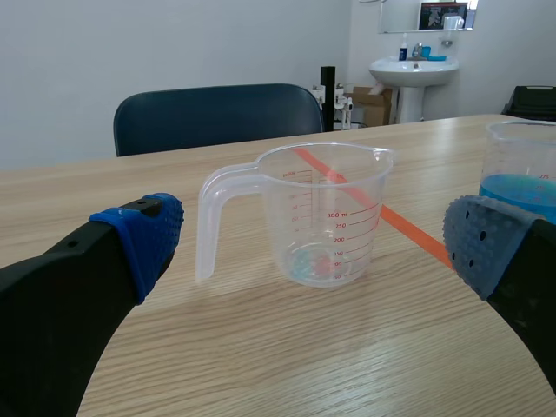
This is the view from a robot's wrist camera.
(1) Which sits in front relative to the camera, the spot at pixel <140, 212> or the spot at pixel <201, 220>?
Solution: The spot at pixel <140, 212> is in front.
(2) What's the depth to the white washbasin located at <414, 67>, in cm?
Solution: Depth: 219 centimeters.
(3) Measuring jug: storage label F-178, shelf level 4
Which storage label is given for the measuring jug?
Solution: F-178
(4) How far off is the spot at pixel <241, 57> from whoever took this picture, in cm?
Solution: Somewhere near 164 centimeters.
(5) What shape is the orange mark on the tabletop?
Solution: It is a long, straight, narrow strip.
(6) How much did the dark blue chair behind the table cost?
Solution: The photo can't show what the chair cost.
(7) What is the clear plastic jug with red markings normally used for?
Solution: Measuring liquids
